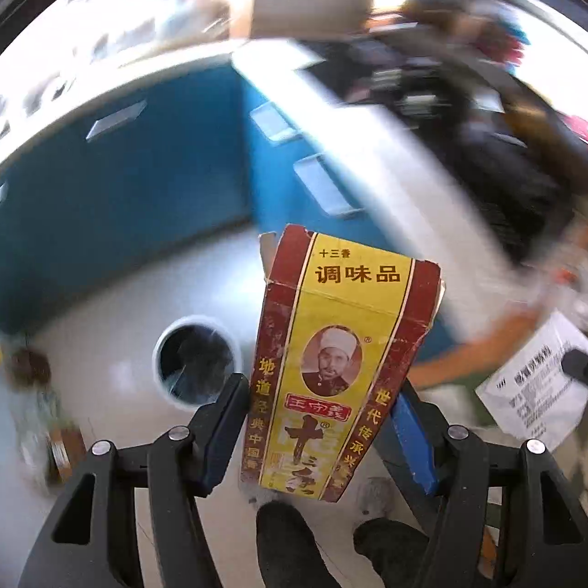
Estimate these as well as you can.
If you stood in front of the camera facing into its lens, which hand would be on the side of the round white-rimmed trash bin near [195, 355]: right or left?
Answer:
Right
Would the centre of the photo get closer to the round white-rimmed trash bin near [195, 355] if the round white-rimmed trash bin near [195, 355] were nudged slightly leftward?
Answer:
No
